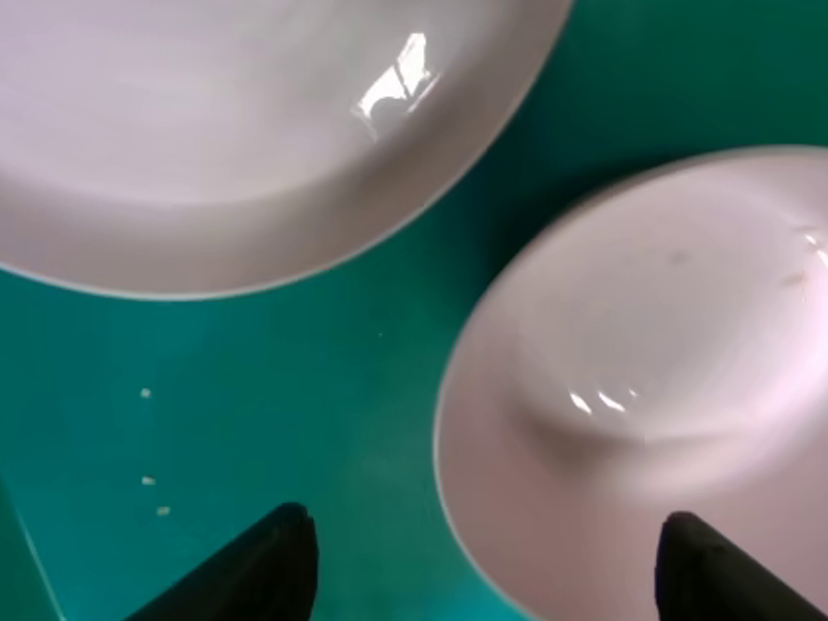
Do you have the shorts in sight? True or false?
False
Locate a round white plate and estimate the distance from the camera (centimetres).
(194, 93), 15 centimeters
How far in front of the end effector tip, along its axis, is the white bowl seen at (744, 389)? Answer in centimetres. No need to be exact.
8 centimeters
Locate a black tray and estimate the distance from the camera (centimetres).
Not visible
